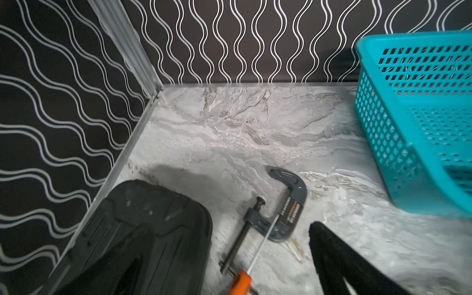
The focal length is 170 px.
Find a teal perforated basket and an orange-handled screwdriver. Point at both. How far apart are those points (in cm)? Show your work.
Teal perforated basket: pixel (383, 133), depth ~ 22.3 cm
Orange-handled screwdriver: pixel (240, 281), depth ~ 17.6 cm
Difference across the image ~ 24.6 cm
Depth difference = 22.3 - 17.6 = 4.7 cm
Total distance = sqrt(difference across the image**2 + depth difference**2) = sqrt(24.6**2 + 4.7**2) = 25.0 cm
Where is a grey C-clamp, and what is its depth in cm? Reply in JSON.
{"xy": [288, 204], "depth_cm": 22.7}
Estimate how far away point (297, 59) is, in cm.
38.5
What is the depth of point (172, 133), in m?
0.345
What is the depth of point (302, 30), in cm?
34.1
